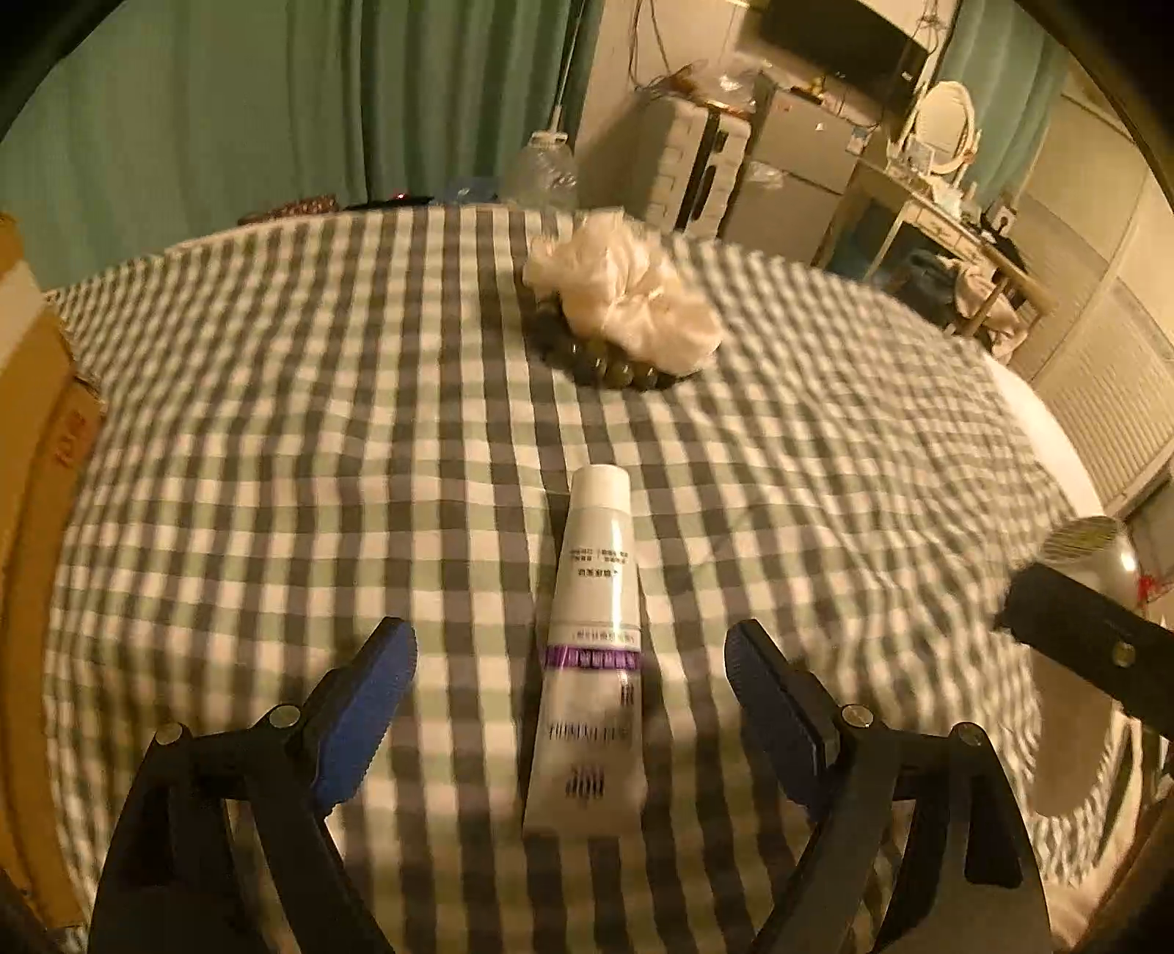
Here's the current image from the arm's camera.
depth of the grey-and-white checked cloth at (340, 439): 14.8 centimeters.
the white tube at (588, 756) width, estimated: 2.7 centimeters.
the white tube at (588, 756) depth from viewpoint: 10.6 centimeters.
